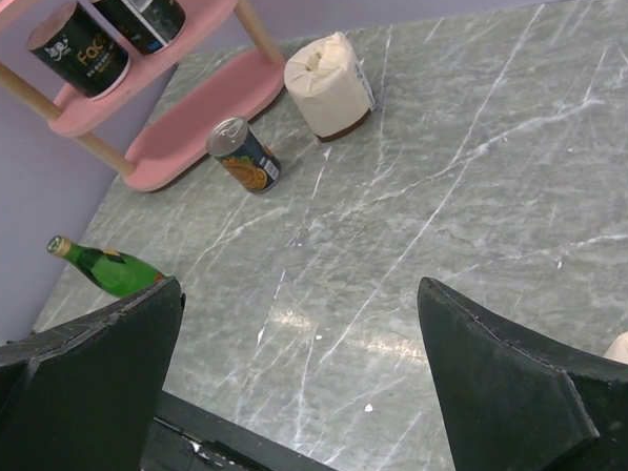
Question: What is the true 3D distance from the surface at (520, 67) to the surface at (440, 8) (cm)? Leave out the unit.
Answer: 19.7

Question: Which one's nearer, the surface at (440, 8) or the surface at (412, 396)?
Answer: surface at (412, 396)

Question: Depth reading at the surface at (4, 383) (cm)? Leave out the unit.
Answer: 6.5

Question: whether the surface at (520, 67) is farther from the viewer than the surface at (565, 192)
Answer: yes

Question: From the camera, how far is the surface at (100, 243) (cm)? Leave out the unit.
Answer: 81.0

